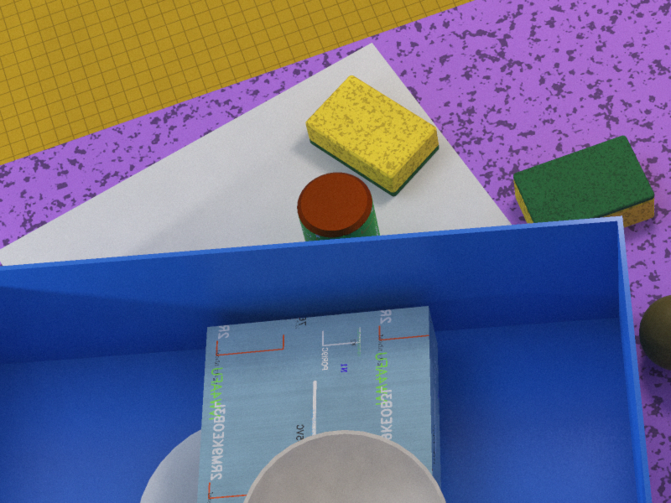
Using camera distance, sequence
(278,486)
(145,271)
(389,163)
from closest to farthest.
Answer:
(278,486) < (145,271) < (389,163)

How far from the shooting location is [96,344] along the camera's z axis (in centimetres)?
185.7

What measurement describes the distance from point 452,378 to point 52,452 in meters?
0.361

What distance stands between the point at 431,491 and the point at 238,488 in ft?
0.608

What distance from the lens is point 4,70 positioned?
9.472 ft

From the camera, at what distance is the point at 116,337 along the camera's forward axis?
184.5 centimetres

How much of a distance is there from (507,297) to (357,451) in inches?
10.29

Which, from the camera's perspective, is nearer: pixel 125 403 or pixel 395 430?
pixel 395 430

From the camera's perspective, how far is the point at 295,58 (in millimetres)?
2834

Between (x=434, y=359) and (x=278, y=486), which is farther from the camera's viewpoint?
(x=434, y=359)

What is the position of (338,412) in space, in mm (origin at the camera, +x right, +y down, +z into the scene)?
(2, 134, 1719)

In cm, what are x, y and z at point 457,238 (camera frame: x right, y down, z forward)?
(10.1, -1.1, 170.7)

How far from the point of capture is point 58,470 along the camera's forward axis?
182.4 centimetres

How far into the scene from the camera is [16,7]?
2.942m

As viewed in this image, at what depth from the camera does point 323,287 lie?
69.86 inches

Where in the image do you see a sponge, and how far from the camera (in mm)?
[587,186], 1860 mm

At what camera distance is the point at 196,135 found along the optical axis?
6.530 feet

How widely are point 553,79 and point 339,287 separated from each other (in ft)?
1.130
